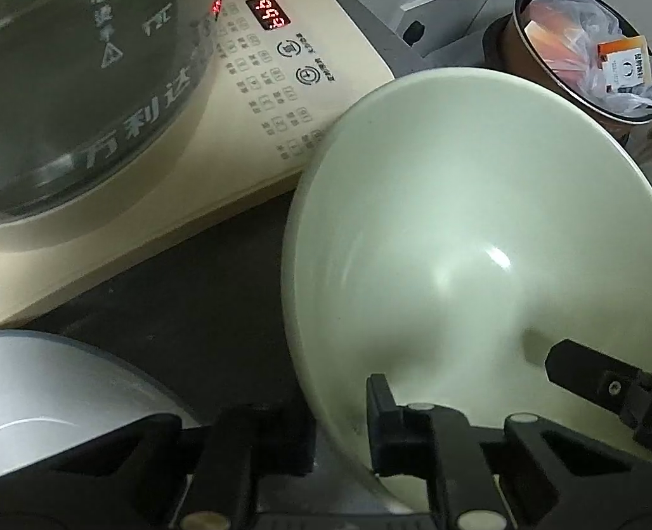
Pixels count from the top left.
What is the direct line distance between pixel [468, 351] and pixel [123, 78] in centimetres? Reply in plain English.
15 cm or so.

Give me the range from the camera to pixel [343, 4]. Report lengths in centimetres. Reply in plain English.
That's 24 cm.

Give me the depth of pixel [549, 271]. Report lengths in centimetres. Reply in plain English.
Approximately 18 cm.

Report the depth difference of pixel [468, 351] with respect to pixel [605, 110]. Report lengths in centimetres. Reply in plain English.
Looks like -25 cm.

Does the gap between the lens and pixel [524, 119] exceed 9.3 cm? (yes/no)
yes

